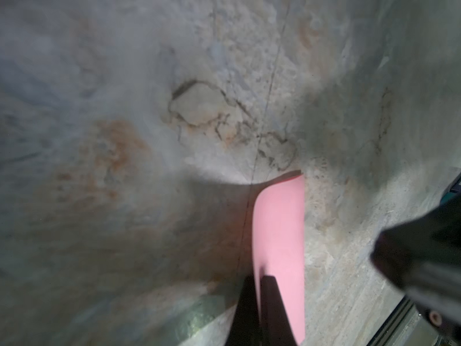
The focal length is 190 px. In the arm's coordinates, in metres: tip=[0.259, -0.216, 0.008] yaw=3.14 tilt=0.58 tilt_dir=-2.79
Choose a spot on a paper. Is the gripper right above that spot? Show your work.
Paper: pixel (281, 227)
Where the gripper would land: (254, 279)
Offset right in the image ≈ 0.015 m
Offset up in the image ≈ 0.024 m
Image right, in the arm's axes = (cos(yaw), sin(yaw)) = (cos(3.14), sin(3.14)) = (-1.000, 0.002)
Image up, in the arm's axes = (-sin(yaw), cos(yaw)) = (-0.002, -1.000)
Move = offset right × image right + offset up × image up = 0.015 × (-1.000, 0.002) + 0.024 × (-0.002, -1.000) = (-0.015, -0.024) m
Goal = tip + move = (0.259, -0.216) + (-0.015, -0.024) = (0.244, -0.240) m
Distance to move = √((-0.015)² + (-0.024)²) = 0.028 m
Lined up (within 0.02 m)? 0.028 ≥ 0.02, so no
